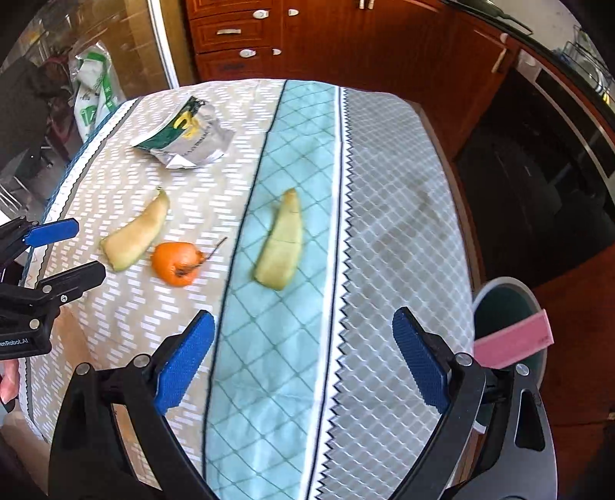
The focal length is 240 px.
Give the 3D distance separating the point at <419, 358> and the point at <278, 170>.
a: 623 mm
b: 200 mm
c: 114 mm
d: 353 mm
b
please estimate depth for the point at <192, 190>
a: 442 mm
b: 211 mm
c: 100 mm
b
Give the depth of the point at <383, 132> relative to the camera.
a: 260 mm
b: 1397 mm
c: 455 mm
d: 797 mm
a
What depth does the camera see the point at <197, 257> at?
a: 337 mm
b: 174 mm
b
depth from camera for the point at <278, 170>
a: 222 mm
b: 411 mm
a
